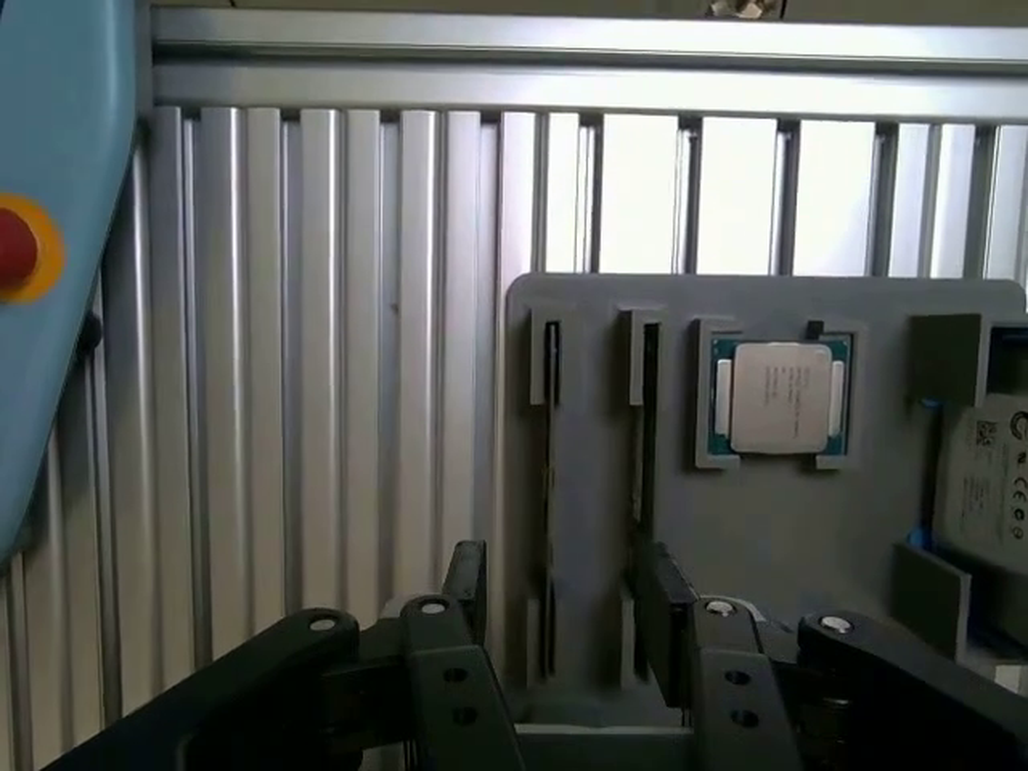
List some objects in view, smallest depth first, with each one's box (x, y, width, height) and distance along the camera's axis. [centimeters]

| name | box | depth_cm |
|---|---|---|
| silver CPU processor | [715, 342, 130, 113] | 23.9 |
| gray plastic tray | [503, 275, 522, 412] | 25.8 |

